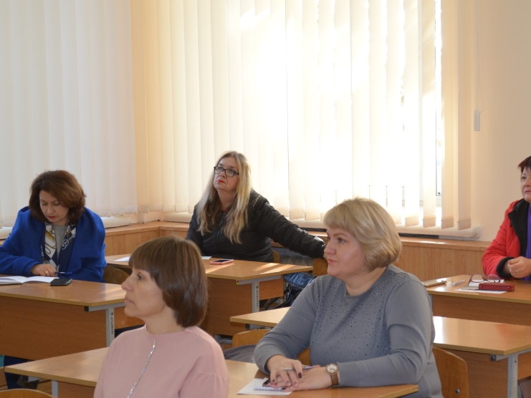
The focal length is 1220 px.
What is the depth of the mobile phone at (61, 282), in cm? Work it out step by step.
Edges: (50, 281), (72, 281)
True span across the line of sight ≈ 10.0 cm
Span in pixels = 72 - 50 = 22 px
Distance = focal length * true span / span in pixels = 1220 * 10.0 / 22 = 554.5 cm
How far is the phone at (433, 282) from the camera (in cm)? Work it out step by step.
Edges: (423, 284), (446, 280)
True span across the line of sight ≈ 10.5 cm
Span in pixels = sqrt((446 - 423)^2 + (284 - 280)^2) = 23 px
Distance = focal length * true span / span in pixels = 1220 * 10.5 / 23 = 557.0 cm
